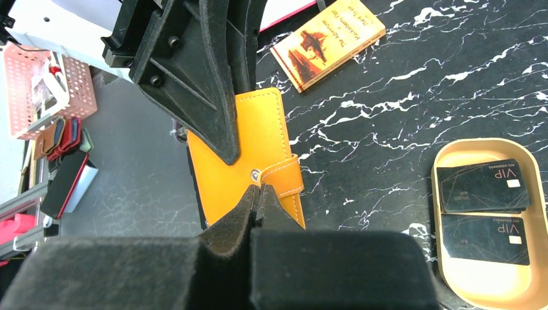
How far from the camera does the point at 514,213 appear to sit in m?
0.330

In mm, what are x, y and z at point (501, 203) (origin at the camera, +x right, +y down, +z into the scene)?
(262, 52, 320)

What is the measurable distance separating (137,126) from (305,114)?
0.404 metres

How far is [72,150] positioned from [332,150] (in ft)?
2.047

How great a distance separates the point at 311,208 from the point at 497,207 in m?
0.231

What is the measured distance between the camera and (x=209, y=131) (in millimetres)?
179

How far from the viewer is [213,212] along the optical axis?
0.201m

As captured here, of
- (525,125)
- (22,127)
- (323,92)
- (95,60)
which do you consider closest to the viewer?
(525,125)

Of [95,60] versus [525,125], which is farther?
[95,60]

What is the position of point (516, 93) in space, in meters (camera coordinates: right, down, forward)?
(0.326, -0.087, 0.374)

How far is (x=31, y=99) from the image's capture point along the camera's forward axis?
2.525ft

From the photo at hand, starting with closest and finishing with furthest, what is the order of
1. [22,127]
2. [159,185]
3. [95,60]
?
[95,60] → [159,185] → [22,127]

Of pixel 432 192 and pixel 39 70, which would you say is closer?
pixel 432 192

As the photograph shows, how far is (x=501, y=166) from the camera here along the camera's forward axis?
0.330 metres

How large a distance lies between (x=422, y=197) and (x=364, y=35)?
0.912 ft

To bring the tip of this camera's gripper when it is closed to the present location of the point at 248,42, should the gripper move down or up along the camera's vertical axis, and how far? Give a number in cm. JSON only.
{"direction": "up", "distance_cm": 9.1}

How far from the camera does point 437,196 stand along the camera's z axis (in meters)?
0.335

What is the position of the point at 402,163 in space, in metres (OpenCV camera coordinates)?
(0.184, 0.008, 0.402)

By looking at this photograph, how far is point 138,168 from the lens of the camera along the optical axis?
600 millimetres

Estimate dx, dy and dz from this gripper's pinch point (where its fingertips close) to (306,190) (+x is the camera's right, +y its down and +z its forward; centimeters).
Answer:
(5.9, 3.3, 29.5)

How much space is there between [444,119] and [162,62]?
1.267ft

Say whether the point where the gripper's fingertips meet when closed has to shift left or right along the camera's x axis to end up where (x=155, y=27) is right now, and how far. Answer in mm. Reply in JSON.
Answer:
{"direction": "left", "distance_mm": 59}

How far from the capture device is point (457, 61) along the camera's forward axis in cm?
41.5

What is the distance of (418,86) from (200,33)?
1.226ft

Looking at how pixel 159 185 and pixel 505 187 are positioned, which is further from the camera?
pixel 159 185

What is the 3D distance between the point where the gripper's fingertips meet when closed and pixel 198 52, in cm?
9.1

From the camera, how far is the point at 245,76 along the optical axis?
17.7 centimetres
